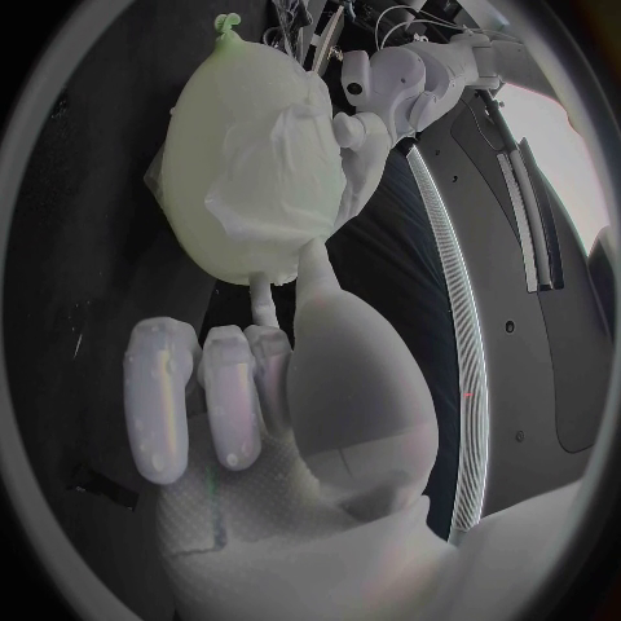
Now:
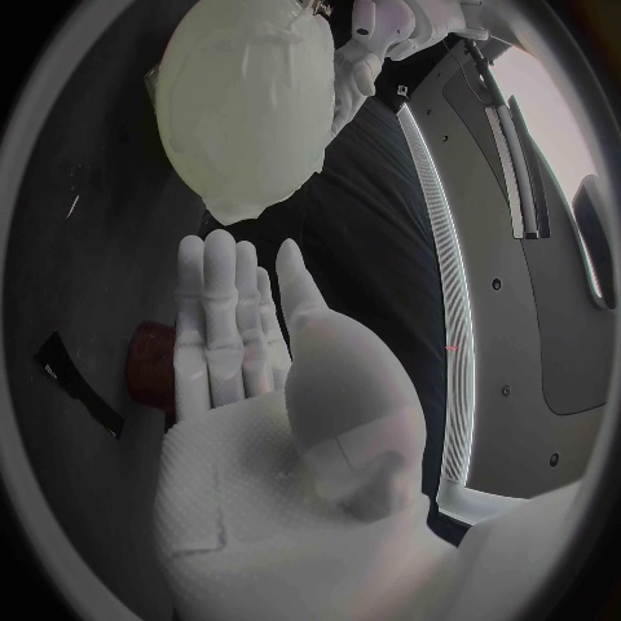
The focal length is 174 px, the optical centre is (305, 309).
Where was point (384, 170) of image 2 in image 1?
[395, 215]
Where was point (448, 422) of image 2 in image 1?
[461, 469]
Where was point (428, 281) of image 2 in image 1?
[441, 327]
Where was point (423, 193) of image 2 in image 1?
[434, 235]
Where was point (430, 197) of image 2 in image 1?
[440, 239]
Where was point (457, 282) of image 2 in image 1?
[470, 325]
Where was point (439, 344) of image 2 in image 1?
[452, 394]
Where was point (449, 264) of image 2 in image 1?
[461, 307]
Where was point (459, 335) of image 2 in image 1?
[473, 380]
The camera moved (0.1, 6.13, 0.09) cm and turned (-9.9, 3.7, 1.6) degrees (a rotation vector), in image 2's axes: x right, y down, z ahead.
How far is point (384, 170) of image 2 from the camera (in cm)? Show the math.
In image 1: (395, 215)
Lens distortion: too large to triangulate
Depth by eye ≈ 115.6 cm
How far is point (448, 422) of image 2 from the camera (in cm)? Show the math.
In image 1: (461, 469)
Lens distortion: too large to triangulate
Depth by eye ≈ 106.6 cm
